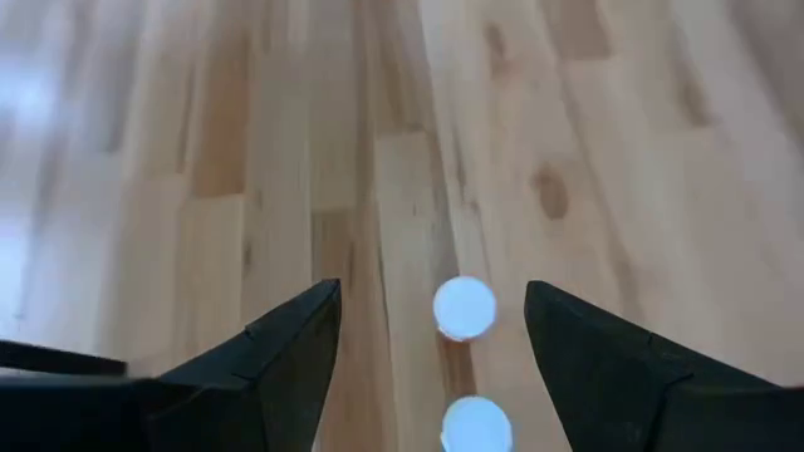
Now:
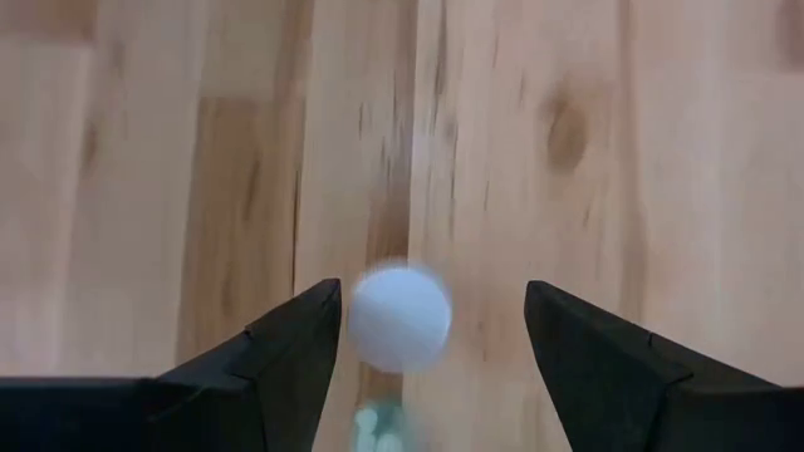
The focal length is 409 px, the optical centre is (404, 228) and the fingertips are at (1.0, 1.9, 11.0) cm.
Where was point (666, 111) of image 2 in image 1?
[620, 171]
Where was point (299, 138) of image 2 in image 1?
[377, 229]
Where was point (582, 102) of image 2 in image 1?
[559, 174]
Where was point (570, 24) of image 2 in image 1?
[539, 128]
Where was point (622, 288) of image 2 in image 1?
[621, 300]
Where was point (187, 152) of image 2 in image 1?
[307, 251]
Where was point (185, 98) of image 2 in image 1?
[302, 216]
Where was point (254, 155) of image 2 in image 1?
[350, 246]
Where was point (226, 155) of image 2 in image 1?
[332, 248]
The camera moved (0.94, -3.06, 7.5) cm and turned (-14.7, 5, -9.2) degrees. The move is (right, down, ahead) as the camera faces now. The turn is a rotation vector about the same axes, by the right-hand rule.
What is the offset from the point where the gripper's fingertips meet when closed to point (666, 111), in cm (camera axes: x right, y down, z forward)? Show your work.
Same point in image 1: (620, 171)
Lens distortion: small
With the camera's turn undone = (620, 171) rotated by (14.7, -5, 9.2) degrees = (602, 97)
Parallax in x = 602 - 666 = -64 px
Pixels from centre = 602 - 404 = 198 px
Depth = (focal length * move right - pixels from centre * move ahead) / parallax = (409 * 0.94 - 198 * 7.5) / (-64) = (384.46 - 1485) / (-64) = -1100.54 / (-64) = 17.2 cm
Right of the camera ~ 11.2 cm
Down from the camera ~ -5.0 cm
Offset = (right, down, depth) - fingertips = (11.2, -5.0, 17.2) - (1.0, 1.9, 11.0) = (10.2, -6.9, 6.2) cm
Between the fingers? no
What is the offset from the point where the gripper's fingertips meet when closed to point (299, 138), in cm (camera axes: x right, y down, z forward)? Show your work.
Same point in image 1: (377, 229)
Lens distortion: small
With the camera's turn undone = (377, 229) rotated by (14.7, -5, 9.2) degrees = (348, 114)
Parallax in x = 348 - 299 = 49 px
Pixels from centre = 348 - 404 = -56 px
Depth = (focal length * move right - pixels from centre * move ahead) / parallax = (409 * 0.94 - (-56) * 7.5) / 49 = (384.46 - (-420)) / 49 = 804.46 / 49 = 16.4 cm
Right of the camera = (x - centre x) * depth / focal length = (299 - 404) * 16.4 / 409 = -4.2 cm
Down from the camera = (y - centre y) * depth / focal length = (138 - 228) * 16.4 / 409 = -3.6 cm
Offset = (right, down, depth) - fingertips = (-4.2, -3.6, 16.4) - (1.0, 1.9, 11.0) = (-5.2, -5.5, 5.4) cm
Between the fingers? no
